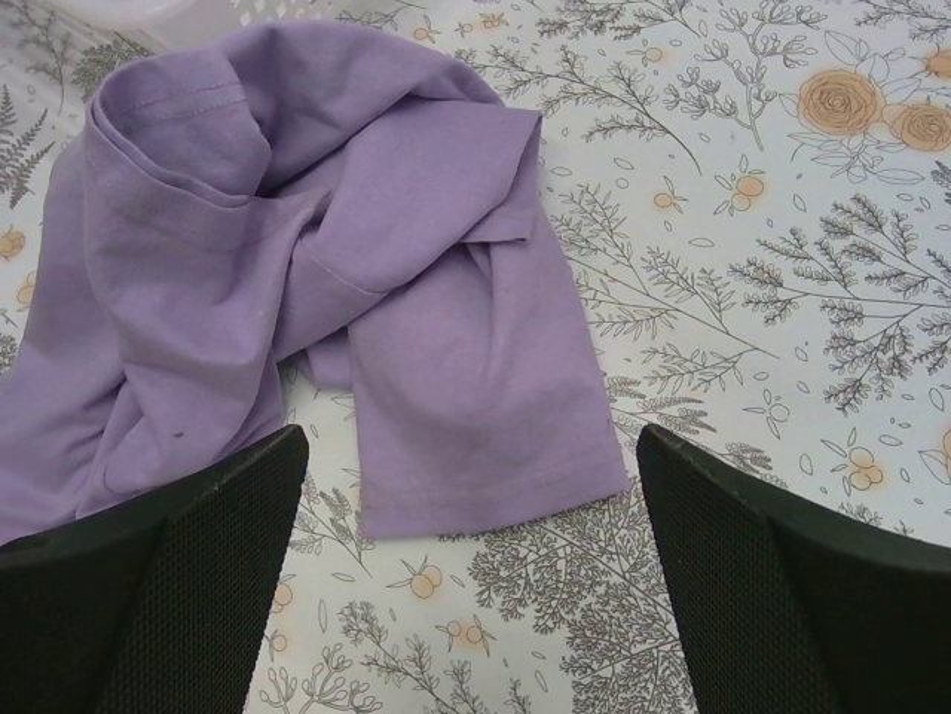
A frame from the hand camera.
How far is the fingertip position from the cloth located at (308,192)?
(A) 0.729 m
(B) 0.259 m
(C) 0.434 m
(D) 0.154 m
D
